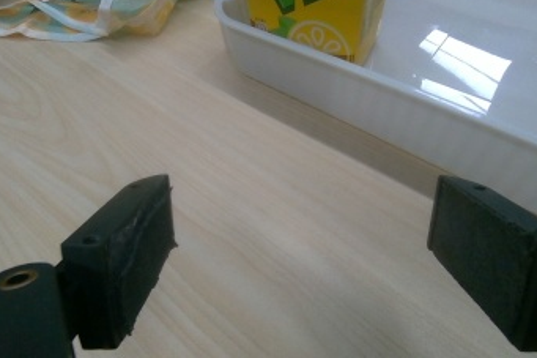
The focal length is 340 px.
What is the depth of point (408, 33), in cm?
21.0
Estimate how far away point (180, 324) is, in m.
0.129
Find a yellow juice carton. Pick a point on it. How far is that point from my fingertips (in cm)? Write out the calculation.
Where the fingertips would meet: at (295, 188), depth ~ 11.2 cm
Yellow juice carton: at (323, 13), depth ~ 16.4 cm
Ahead = object depth - fingertip depth = 16.4 - 11.2 = 5.2 cm
Right of the fingertips ~ 1.8 cm
Down from the fingertips ~ -8.1 cm
Total distance = sqrt(ahead**2 + right**2 + down**2) = sqrt(5.2**2 + 1.8**2 + (-8.1)**2) = 9.8 cm
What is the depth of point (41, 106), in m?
0.207
